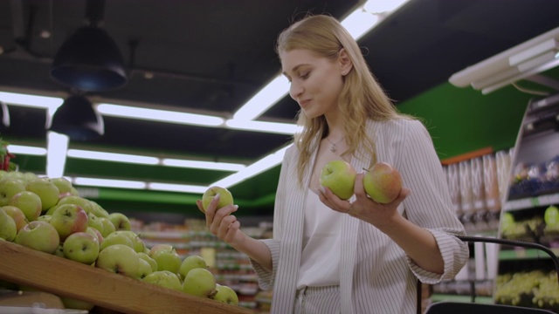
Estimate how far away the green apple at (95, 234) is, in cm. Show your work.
Endpoints: (87, 227), (103, 240)
Real size ≈ 5.0 cm
Size in pixels = √((103 − 87)² + (240 − 227)²) = 21 px
Focal length ≈ 570 px
Distance from the camera = focal length × real size / size in pixels = 570 × 5.0 / 21 = 135.7 cm
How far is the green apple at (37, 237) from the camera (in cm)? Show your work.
Endpoints: (19, 231), (59, 244)
Real size ≈ 8.9 cm
Size in pixels = √((59 − 19)² + (244 − 231)²) = 42 px
Distance from the camera = focal length × real size / size in pixels = 570 × 8.9 / 42 = 120.8 cm
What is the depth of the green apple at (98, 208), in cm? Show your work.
Endpoints: (89, 200), (108, 216)
Real size ≈ 7.3 cm
Size in pixels = √((108 − 89)² + (216 − 200)²) = 25 px
Distance from the camera = focal length × real size / size in pixels = 570 × 7.3 / 25 = 166.4 cm
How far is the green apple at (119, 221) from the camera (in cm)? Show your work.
Endpoints: (109, 220), (129, 220)
Real size ≈ 6.2 cm
Size in pixels = 129 − 109 = 20 px
Distance from the camera = focal length × real size / size in pixels = 570 × 6.2 / 20 = 176.7 cm
